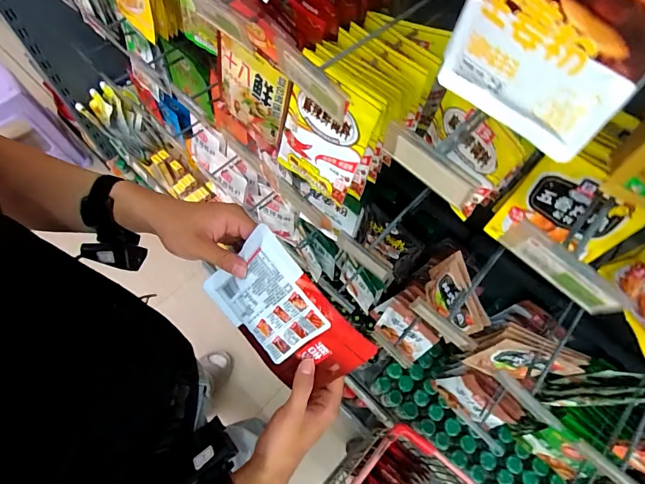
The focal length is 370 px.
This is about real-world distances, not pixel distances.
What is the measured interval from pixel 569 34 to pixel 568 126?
61mm

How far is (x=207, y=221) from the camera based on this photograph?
0.392 meters

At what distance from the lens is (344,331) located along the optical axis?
36.8cm

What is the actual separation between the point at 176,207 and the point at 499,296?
0.908 m

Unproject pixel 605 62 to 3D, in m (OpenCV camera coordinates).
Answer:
(0.174, -0.110, 0.226)

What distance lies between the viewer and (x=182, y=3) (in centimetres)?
61.3

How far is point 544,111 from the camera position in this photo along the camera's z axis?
0.266 m

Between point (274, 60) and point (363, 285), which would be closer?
point (274, 60)

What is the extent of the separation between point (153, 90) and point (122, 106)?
44.6cm

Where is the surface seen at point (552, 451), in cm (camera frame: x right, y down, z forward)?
(51.0, 46.4, 81.6)

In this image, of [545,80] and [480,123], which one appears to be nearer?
[545,80]

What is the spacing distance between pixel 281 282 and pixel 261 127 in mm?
310

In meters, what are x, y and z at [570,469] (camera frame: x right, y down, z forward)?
(0.547, 0.502, 0.813)

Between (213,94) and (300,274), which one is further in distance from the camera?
(213,94)

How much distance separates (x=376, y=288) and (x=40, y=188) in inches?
26.61

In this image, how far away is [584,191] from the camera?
0.396m

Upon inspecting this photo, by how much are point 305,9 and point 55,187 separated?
368 mm

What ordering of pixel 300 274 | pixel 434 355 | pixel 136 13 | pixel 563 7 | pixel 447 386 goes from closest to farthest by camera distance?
pixel 563 7 → pixel 300 274 → pixel 136 13 → pixel 447 386 → pixel 434 355

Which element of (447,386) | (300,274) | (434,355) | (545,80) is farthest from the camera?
(434,355)

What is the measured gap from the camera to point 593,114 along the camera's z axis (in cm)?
24.7

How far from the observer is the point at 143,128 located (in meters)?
1.322

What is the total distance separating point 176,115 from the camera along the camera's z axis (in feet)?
3.653

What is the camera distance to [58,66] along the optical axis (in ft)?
3.968
